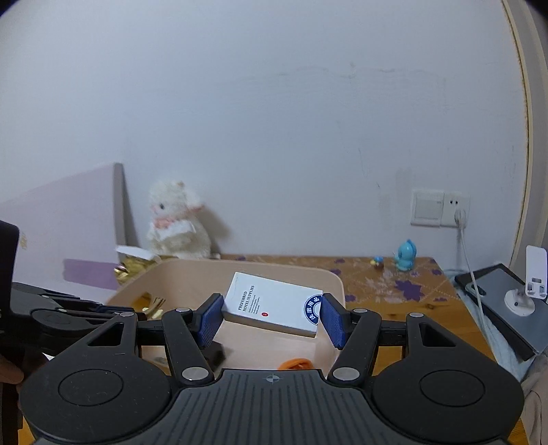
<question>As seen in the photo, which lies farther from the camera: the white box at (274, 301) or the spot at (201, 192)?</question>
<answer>spot at (201, 192)</answer>
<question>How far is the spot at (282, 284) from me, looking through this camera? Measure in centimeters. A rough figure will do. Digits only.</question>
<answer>15</answer>
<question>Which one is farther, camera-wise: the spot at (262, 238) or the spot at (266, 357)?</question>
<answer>spot at (262, 238)</answer>
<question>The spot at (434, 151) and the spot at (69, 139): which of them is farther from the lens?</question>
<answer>spot at (69, 139)</answer>
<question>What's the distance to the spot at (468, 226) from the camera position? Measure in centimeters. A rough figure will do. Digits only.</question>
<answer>54</answer>
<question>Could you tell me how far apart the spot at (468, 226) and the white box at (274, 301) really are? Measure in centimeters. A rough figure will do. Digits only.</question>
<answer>66</answer>
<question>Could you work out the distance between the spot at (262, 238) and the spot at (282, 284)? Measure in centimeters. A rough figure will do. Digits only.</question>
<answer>52</answer>
